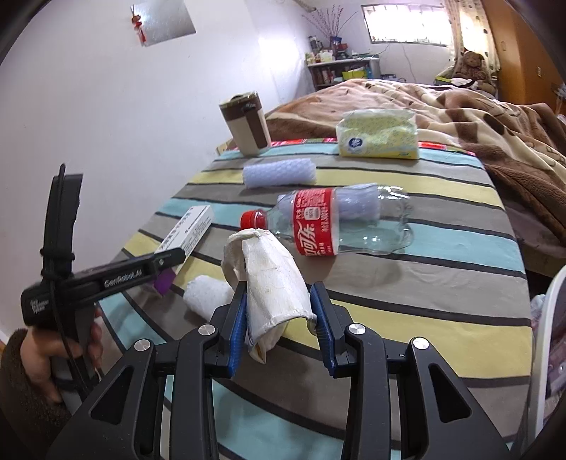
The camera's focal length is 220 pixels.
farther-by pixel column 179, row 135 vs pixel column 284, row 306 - 39 in
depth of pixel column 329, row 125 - 21 in
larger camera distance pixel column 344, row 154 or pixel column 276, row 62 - pixel column 276, row 62
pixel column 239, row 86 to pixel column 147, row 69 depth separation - 20 in
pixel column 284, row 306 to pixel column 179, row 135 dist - 51 in
